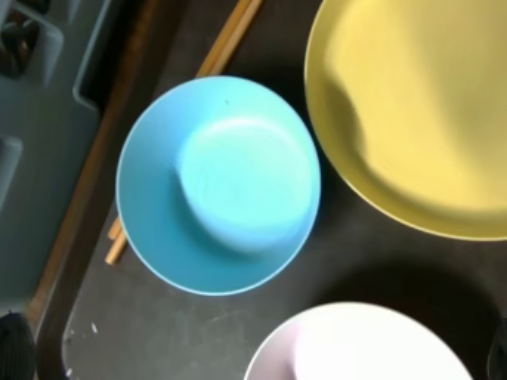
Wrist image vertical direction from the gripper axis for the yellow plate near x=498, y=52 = Up
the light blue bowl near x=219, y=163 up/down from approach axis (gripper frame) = Down 0.046 m
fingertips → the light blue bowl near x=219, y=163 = 0.220 m
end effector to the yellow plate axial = 0.200 m
